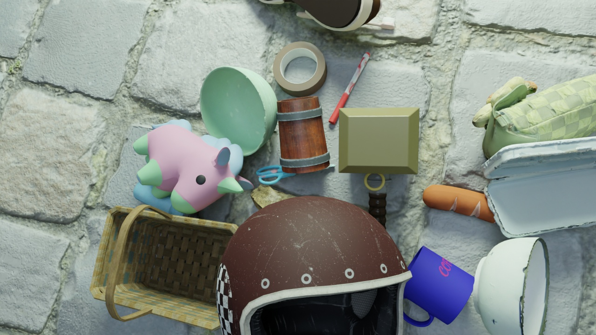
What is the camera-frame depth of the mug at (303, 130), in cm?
69.9
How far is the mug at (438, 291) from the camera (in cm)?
62.8
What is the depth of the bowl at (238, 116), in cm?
72.5
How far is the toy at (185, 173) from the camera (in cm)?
71.6
